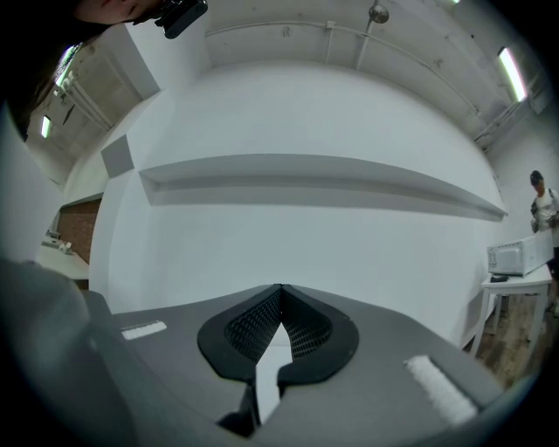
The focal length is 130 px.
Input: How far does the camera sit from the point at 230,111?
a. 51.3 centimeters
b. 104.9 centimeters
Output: a
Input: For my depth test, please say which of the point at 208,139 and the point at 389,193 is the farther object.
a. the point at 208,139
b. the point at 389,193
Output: b
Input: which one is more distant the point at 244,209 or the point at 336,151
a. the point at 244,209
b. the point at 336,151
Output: a
